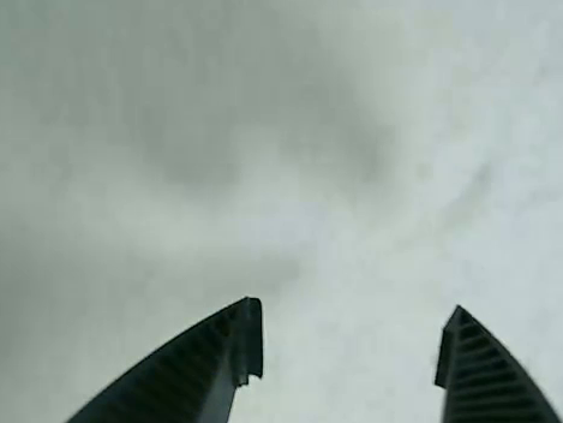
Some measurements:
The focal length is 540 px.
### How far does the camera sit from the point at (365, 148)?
About 151 millimeters

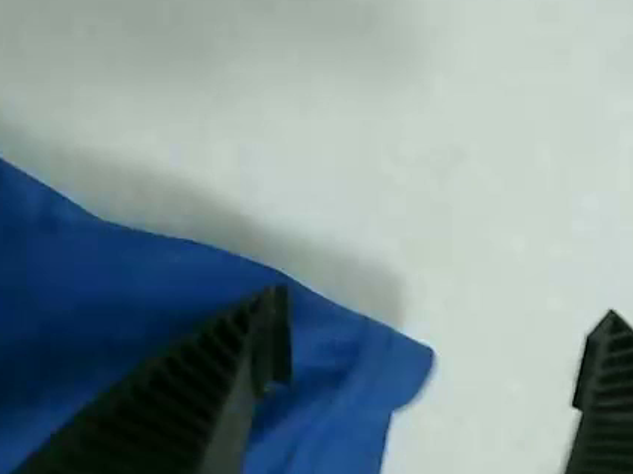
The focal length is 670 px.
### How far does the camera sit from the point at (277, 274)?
About 184 millimeters

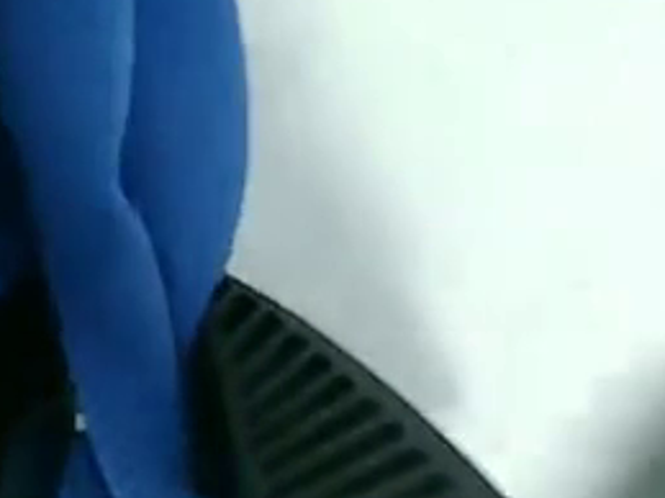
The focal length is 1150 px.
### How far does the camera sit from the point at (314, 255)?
About 157 millimeters

